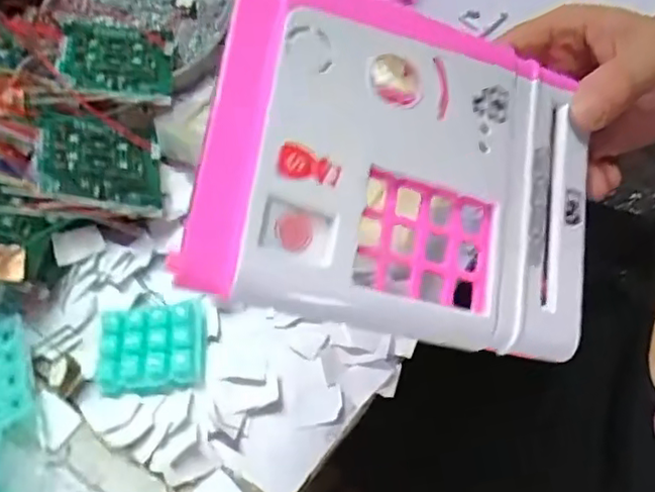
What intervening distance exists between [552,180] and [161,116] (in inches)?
10.85

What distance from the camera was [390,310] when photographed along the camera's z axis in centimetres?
23.8

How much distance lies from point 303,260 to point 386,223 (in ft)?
0.124

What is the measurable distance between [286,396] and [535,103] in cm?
21.2

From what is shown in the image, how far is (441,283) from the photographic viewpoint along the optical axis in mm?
252

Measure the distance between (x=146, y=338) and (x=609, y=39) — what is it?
293mm

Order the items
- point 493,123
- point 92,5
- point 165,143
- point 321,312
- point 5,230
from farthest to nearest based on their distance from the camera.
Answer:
point 92,5, point 165,143, point 5,230, point 493,123, point 321,312

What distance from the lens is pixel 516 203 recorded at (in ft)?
0.856

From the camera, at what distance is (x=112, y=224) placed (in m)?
0.426

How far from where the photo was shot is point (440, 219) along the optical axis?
9.96 inches

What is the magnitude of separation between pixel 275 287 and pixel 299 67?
0.262 ft

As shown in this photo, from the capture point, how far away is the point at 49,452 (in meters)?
0.358

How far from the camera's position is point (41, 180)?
1.316 feet

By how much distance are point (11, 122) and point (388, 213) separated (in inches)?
11.01

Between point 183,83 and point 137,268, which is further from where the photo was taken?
point 183,83

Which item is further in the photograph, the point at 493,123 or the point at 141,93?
the point at 141,93

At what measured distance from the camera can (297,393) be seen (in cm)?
37.7

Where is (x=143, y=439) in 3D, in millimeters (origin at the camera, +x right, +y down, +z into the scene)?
(-99, 105, 365)

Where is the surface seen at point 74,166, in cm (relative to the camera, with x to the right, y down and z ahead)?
(-15.2, -4.8, 41.6)

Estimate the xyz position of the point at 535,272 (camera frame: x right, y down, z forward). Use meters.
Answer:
(0.085, 0.011, 0.258)

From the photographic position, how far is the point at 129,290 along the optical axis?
0.418 metres

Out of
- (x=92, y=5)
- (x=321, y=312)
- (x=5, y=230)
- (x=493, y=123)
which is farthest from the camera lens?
(x=92, y=5)

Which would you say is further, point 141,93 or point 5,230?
point 141,93
